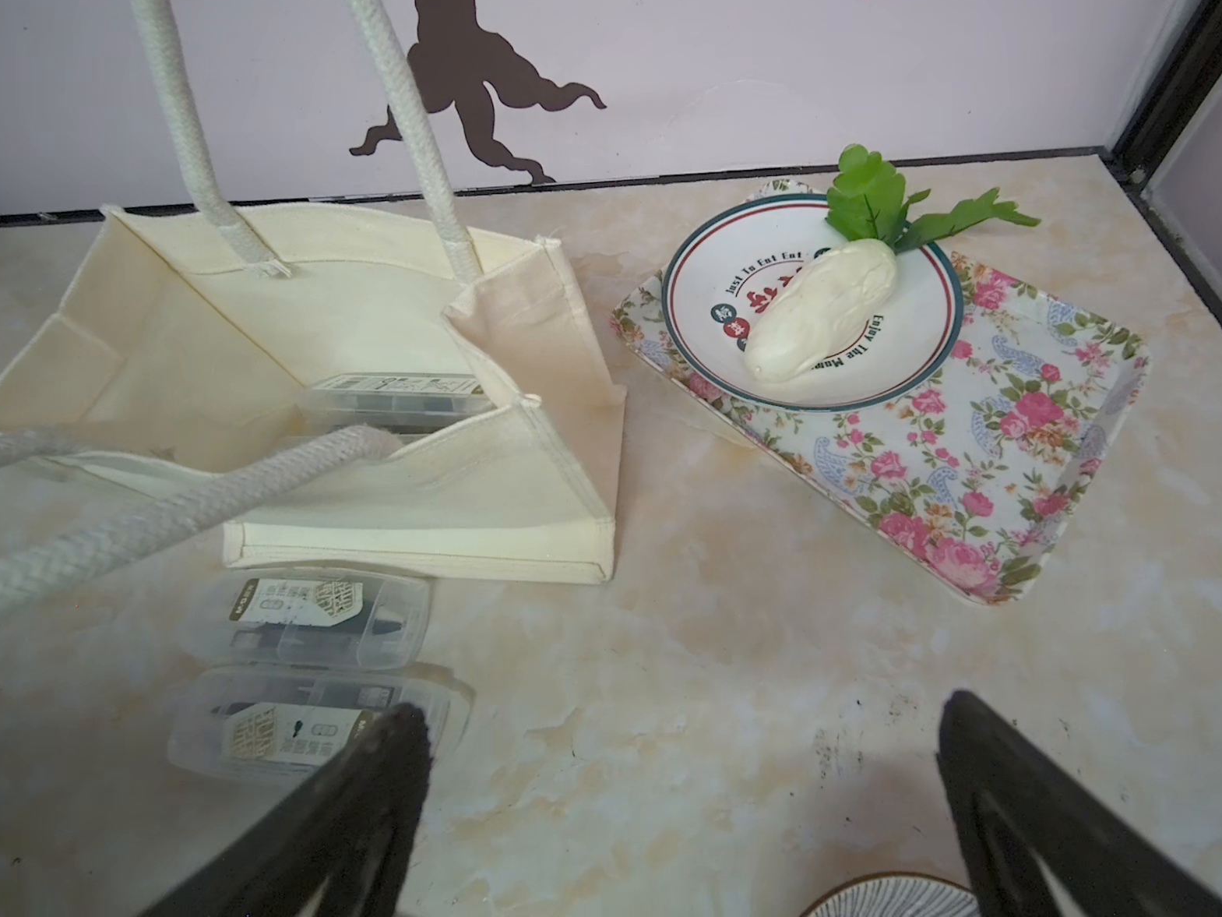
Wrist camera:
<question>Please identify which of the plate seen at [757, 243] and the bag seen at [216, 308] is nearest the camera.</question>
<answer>bag</answer>
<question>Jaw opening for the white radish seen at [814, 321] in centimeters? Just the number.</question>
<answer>5.3</answer>
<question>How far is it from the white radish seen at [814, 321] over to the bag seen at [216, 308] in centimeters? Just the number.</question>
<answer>33.4</answer>
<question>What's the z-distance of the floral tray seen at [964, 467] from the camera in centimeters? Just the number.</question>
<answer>31.0</answer>
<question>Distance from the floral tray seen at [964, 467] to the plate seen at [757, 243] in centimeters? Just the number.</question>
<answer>21.5</answer>
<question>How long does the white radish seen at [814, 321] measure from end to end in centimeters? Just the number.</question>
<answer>12.2</answer>
